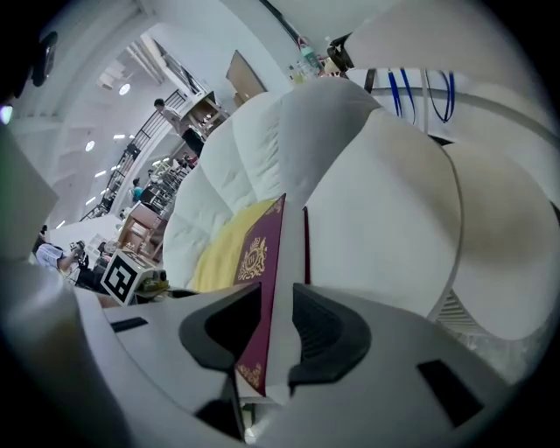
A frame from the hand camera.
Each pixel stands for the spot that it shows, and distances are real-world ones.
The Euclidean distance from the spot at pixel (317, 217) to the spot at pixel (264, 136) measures 29.3 centimetres.
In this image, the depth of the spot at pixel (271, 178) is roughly 38.9 centimetres.
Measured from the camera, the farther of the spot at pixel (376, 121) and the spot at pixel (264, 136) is the spot at pixel (264, 136).
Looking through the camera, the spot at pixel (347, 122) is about 15.8 centimetres away.
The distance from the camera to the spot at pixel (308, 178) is 24.1 centimetres.
